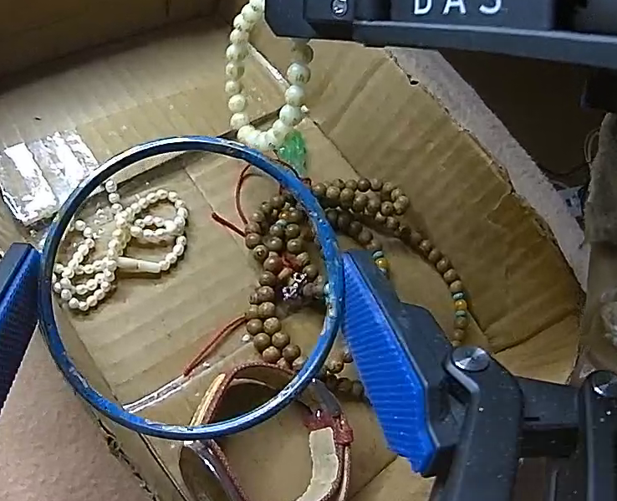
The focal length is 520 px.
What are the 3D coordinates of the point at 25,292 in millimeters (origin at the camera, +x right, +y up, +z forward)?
(-57, -11, 96)

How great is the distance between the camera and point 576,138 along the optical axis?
0.995 metres

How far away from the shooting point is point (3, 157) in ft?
0.599

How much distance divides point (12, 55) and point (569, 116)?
1123 mm

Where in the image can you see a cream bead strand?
(121, 255)

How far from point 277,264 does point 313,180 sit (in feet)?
0.184

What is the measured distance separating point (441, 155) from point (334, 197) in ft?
0.170

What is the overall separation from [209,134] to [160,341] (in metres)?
0.099

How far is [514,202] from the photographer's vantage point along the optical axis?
0.693 ft

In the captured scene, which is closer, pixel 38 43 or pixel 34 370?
pixel 34 370

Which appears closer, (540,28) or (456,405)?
(540,28)

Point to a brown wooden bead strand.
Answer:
(359, 230)

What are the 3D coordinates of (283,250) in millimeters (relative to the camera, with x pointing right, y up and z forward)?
(-10, 0, 215)

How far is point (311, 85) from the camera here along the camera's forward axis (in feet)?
0.828

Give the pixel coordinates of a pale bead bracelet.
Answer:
(259, 88)

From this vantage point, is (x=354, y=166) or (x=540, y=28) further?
(x=354, y=166)

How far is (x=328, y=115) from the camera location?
0.831ft

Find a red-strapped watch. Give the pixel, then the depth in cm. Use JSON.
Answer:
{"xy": [267, 464], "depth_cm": 18.1}

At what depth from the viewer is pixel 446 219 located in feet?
0.775

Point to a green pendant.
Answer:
(293, 150)

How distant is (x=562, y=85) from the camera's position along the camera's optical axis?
3.571 ft

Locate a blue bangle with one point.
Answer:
(190, 286)

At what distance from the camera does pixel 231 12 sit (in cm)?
26.0
